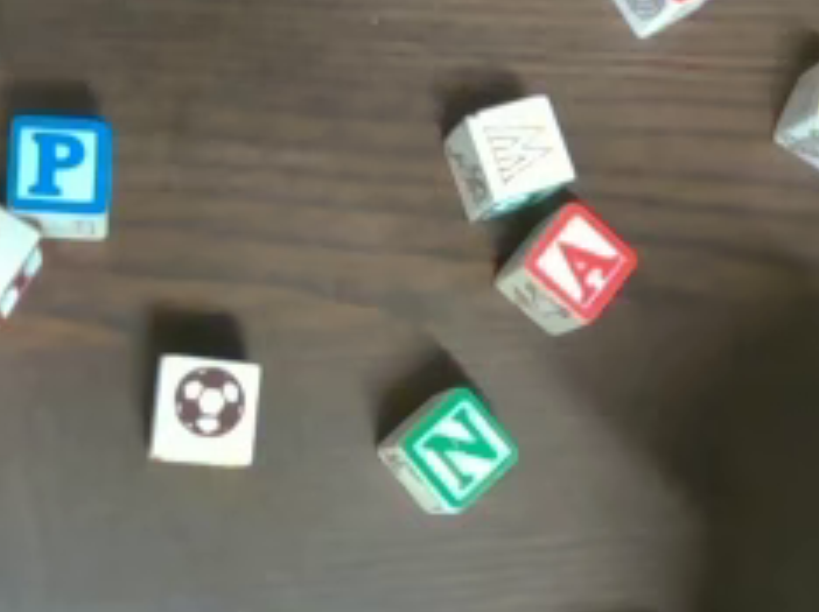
- What is the distance between the camera and the red-lettered cube located at [575, 264] (centimetres)? Round it.
- It's about 37 cm away.
- What is the distance between the camera and the pale block located at [208, 389] (centimetres)? Round it.
- It's about 34 cm away.
- will need to grip the red-lettered cube located at [575, 264], how wide is it
Give it in centimetres. Round it.
- Roughly 4 cm.
- Quick one: is the pale block located at [208, 389] under 1 cm wide? (Y/N)
- N
- Estimate how far the red-lettered cube located at [575, 264] lies from the pale block located at [208, 389] in the physical scene. Give it in centimetres. Round it.
- roughly 13 cm
